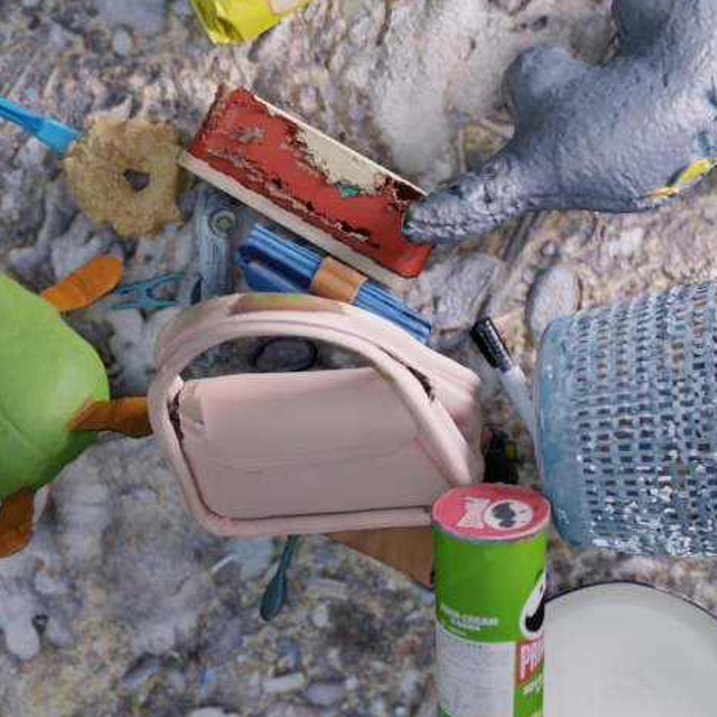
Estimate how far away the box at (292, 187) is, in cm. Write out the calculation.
Edge pixels: (203, 121), (431, 253)
True size ≈ 17.3 cm
Size in the image = sqrt((431 - 203)^2 + (253 - 121)^2) = 263 px
Focal length ≈ 1430 px
Distance from the camera = focal length * true size / size in the image = 1430 * 17.3 / 263 = 94.1 cm
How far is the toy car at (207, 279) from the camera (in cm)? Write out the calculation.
Edge pixels: (211, 185), (205, 375)
True size ≈ 12.8 cm
Size in the image = sqrt((211 - 205)^2 + (375 - 185)^2) = 190 px
Distance from the camera = focal length * true size / size in the image = 1430 * 12.8 / 190 = 96.3 cm
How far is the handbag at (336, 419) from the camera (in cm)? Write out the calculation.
Edge pixels: (147, 413), (483, 413)
True size ≈ 20.0 cm
Size in the image = 483 - 147 = 336 px
Distance from the camera = focal length * true size / size in the image = 1430 * 20.0 / 336 = 85.1 cm
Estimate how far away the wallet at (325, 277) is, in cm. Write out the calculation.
Edge pixels: (238, 248), (430, 337)
True size ≈ 13.9 cm
Size in the image = sqrt((430 - 238)^2 + (337 - 248)^2) = 212 px
Distance from the camera = focal length * true size / size in the image = 1430 * 13.9 / 212 = 93.8 cm
